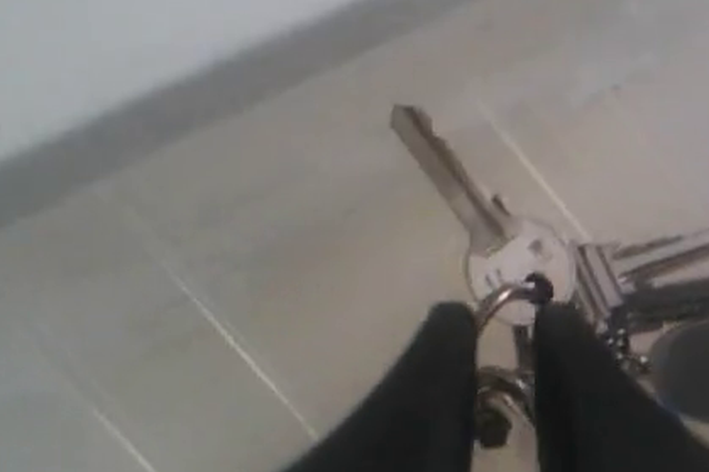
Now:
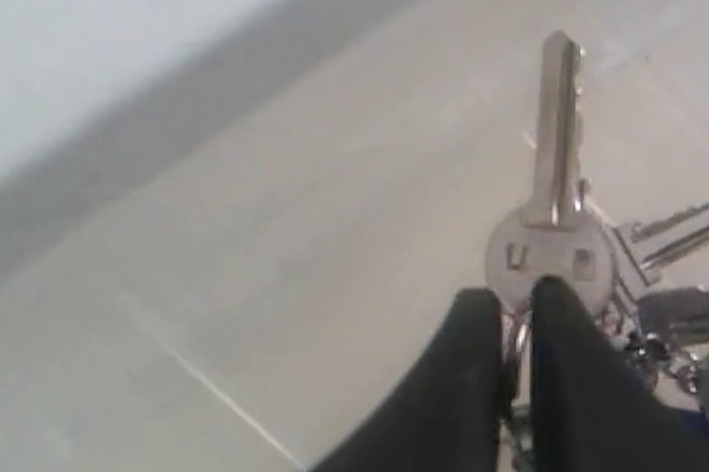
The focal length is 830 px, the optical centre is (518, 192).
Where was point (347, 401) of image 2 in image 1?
[331, 361]
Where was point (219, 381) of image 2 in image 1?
[212, 330]
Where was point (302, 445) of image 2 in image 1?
[284, 398]
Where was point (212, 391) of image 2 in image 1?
[205, 339]
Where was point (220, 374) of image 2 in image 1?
[214, 324]
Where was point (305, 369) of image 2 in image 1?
[294, 327]
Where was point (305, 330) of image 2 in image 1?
[297, 291]
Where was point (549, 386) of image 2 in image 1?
on the gripper
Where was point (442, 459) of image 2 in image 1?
on the gripper
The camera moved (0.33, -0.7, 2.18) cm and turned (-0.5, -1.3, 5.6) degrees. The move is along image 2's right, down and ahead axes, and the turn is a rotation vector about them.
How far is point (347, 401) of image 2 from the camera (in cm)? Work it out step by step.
In image 1: (331, 361)
Lens distortion: small
Without the rotation = (331, 361) rotated by (0.5, 1.3, -5.6) degrees = (368, 369)
Shift in y = 369 − 401 = -32 px
Pixels from centre = 369 − 192 = 177 px
Depth = (focal length × move down − pixels from centre × move ahead) / shift = (830 × (-0.7) − 177 × 2.18) / (-32) = (-581 − 385.86) / (-32) = -966.86 / (-32) = 30.2 cm
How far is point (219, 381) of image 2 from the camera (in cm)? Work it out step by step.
In image 1: (212, 330)
Lens distortion: small
Without the rotation = (212, 330) rotated by (0.5, 1.3, -5.6) degrees = (248, 350)
Shift in y = 350 − 381 = -31 px
Pixels from centre = 350 − 192 = 158 px
Depth = (focal length × move down − pixels from centre × move ahead) / shift = (830 × (-0.7) − 158 × 2.18) / (-31) = (-581 − 344.44) / (-31) = -925.44 / (-31) = 29.9 cm
